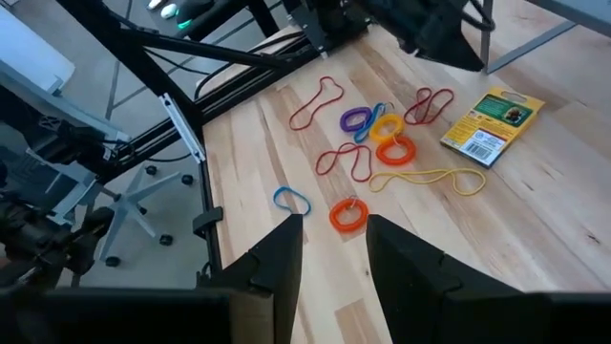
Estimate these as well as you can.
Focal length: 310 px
Question: Which has the larger distance to the camera, pixel (214, 71) or pixel (567, 136)?
Answer: Pixel (214, 71).

Question: Tell me the distance from the viewpoint to pixel (53, 174).
Answer: 1.365m.

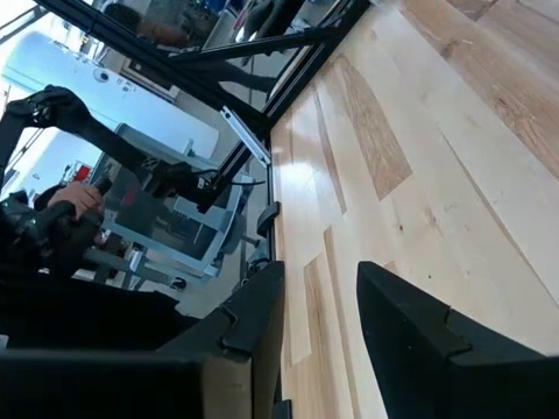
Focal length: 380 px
Question: Which has the larger distance to the camera, pixel (478, 211) or pixel (382, 335)?
Answer: Pixel (478, 211).

Question: Tell me the distance from the viewpoint to pixel (256, 130).
Answer: 0.789m.

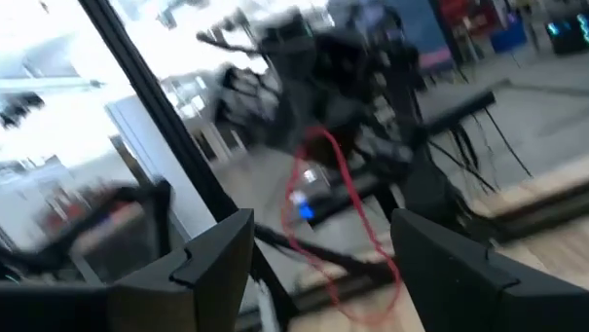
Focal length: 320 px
Question: Which has the larger distance to the camera, pixel (169, 35) or pixel (550, 141)?
Answer: Pixel (169, 35).

Question: Tell me the distance from the viewpoint to pixel (8, 215).
Answer: 3.938m.

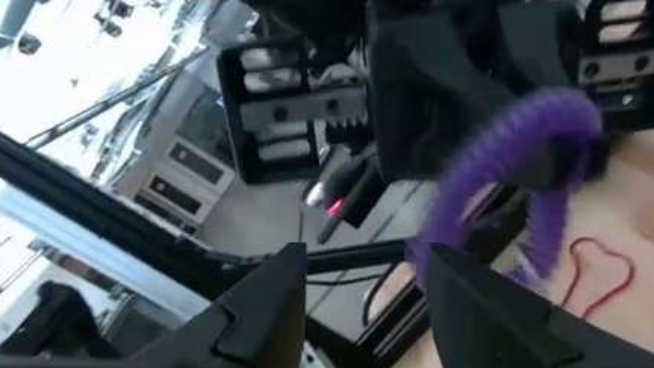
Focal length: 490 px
Question: Which has the larger distance to the camera, pixel (460, 206) or pixel (421, 103)?
Answer: Pixel (421, 103).

Question: Tell me the distance from the viewpoint to pixel (41, 261).
Answer: 4.527m.

